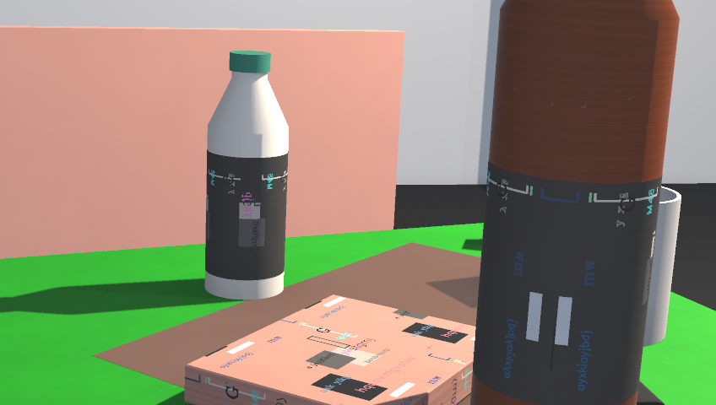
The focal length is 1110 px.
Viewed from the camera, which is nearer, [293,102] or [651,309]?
[651,309]

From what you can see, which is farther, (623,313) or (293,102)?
(293,102)

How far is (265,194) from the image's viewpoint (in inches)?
31.83

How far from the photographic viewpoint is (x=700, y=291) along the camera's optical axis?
10.764ft

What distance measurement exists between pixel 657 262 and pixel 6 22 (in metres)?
3.666

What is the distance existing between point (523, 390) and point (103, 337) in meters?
0.304

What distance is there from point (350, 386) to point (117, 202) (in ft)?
2.136

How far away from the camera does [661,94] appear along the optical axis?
0.534m

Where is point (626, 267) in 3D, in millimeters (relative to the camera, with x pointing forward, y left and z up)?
(545, -132, -32)

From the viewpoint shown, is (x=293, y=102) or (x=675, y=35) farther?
(x=293, y=102)

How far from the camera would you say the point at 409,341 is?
685 millimetres

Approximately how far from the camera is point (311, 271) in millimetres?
902

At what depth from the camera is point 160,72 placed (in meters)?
1.189

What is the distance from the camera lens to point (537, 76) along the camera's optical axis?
0.528 m

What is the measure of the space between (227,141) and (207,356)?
203mm

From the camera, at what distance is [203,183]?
1.238 meters

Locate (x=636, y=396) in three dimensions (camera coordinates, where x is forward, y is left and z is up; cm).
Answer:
(58.1, -14.5, -10.2)
